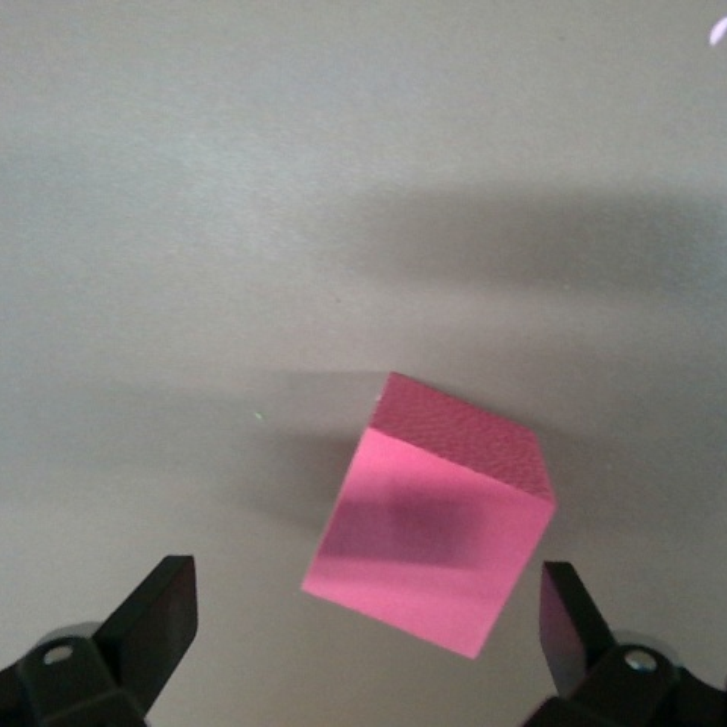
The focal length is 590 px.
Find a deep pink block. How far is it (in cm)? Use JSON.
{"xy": [447, 503], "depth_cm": 17.2}
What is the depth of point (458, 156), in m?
0.203
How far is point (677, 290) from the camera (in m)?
0.209
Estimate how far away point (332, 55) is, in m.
0.198
